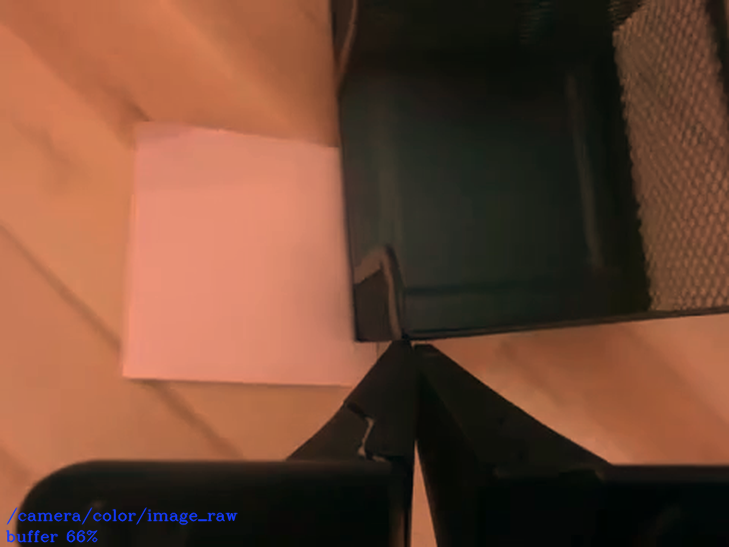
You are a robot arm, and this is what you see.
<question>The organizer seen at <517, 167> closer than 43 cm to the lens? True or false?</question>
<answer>True.</answer>
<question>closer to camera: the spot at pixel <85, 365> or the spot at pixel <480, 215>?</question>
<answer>The spot at pixel <85, 365>.</answer>
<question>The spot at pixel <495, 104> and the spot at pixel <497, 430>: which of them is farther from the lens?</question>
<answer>The spot at pixel <495, 104>.</answer>
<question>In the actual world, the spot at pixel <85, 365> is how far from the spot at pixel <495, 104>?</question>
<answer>Approximately 16 cm.</answer>
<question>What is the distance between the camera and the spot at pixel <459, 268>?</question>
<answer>Approximately 17 cm.</answer>
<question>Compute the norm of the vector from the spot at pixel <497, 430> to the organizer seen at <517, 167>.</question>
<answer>Approximately 13 cm.</answer>
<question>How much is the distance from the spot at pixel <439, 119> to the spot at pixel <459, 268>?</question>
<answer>Approximately 5 cm.</answer>
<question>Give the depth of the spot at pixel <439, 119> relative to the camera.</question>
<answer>Approximately 17 cm.</answer>
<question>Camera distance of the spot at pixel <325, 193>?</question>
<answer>Approximately 16 cm.</answer>
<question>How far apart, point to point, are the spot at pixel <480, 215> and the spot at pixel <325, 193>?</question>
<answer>Approximately 5 cm.</answer>
